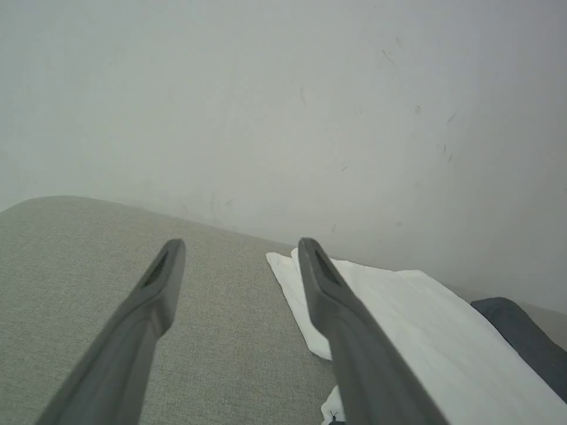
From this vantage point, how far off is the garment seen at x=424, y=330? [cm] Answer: 35.0cm
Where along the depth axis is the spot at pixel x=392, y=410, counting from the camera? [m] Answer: 0.054m
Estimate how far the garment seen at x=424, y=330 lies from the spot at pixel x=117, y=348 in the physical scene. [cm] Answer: 36.6cm
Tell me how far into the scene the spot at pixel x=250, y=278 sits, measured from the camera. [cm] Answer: 35.9cm
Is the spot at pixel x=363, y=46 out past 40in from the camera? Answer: No
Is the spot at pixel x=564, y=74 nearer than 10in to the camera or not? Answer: No
